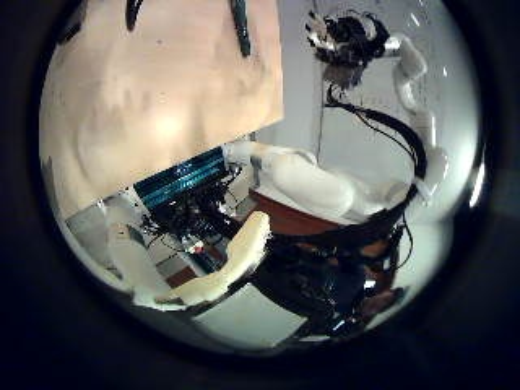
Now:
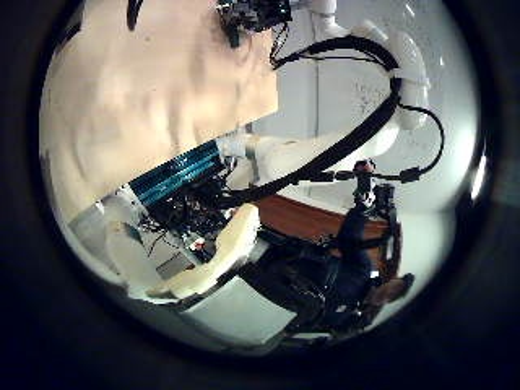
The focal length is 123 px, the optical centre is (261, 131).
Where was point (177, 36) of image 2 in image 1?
[188, 40]
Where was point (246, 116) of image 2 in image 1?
[252, 123]
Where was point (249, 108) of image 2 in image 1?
[256, 115]
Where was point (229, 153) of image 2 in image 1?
[234, 160]
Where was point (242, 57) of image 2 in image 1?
[251, 64]
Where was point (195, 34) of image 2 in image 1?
[206, 39]
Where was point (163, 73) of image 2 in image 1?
[172, 77]
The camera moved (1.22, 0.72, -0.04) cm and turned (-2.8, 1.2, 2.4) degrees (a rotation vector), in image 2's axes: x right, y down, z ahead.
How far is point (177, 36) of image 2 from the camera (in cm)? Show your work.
Same point in image 1: (188, 40)
Lens distortion: too large to triangulate
Depth by eye ≈ 23.0 cm
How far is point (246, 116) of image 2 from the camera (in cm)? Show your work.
Same point in image 1: (252, 123)
Lens distortion: small
With the camera's turn undone = (252, 123) rotated by (2.8, -1.2, -2.4) degrees = (249, 117)
Parallax in x = 249 − 246 = 3 px, too small to triangulate
Depth by eye ≈ 51.0 cm
